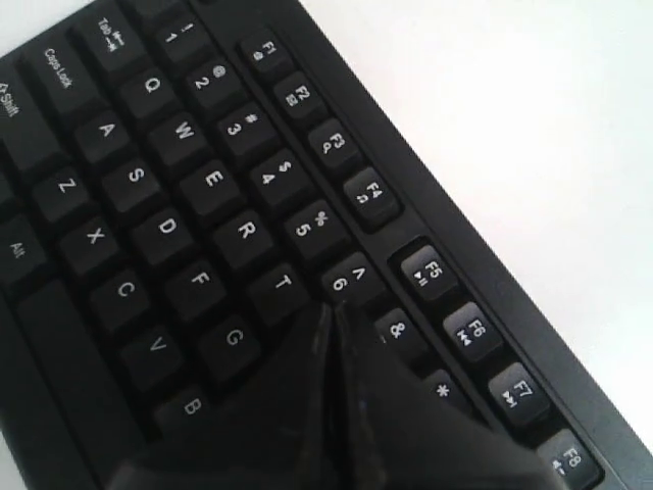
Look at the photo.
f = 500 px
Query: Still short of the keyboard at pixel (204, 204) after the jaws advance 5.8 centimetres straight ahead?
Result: no
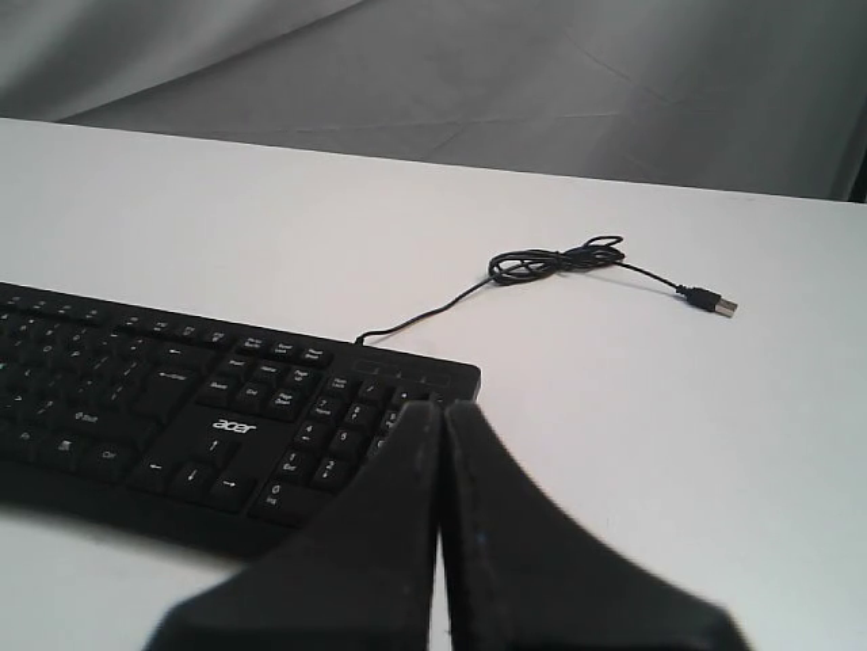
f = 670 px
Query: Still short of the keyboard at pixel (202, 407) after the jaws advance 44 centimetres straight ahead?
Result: no
